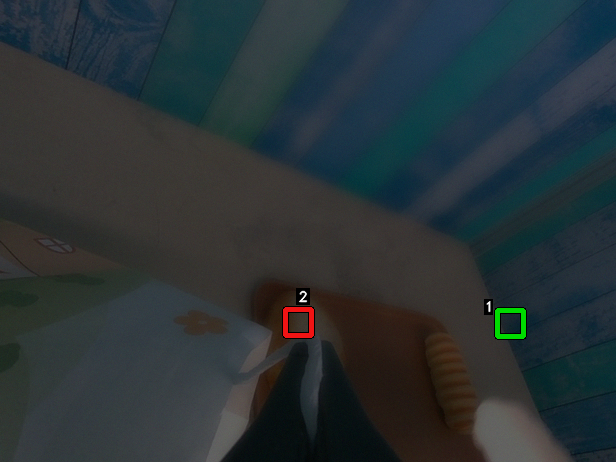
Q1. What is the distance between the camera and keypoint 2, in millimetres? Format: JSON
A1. {"estimate_mm": 416}

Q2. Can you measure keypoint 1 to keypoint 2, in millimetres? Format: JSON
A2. {"estimate_mm": 655}

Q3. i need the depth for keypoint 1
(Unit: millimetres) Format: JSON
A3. {"estimate_mm": 855}

